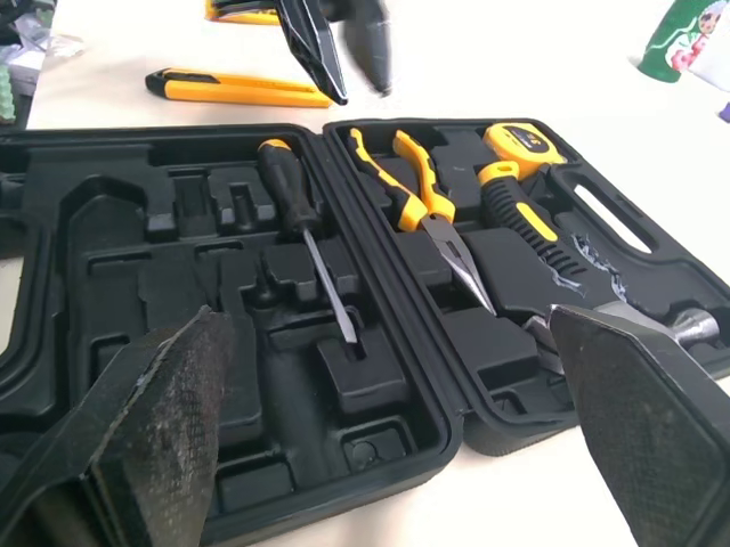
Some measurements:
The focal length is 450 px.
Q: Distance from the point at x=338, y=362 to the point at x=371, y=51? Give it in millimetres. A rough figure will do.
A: 148mm
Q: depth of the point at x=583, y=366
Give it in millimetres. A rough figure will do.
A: 85mm
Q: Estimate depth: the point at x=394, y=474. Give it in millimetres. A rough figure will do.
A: 146mm
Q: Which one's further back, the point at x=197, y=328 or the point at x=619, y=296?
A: the point at x=619, y=296
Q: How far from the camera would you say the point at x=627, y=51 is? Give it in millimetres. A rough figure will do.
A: 637mm
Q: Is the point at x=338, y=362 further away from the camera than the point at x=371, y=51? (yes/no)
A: no
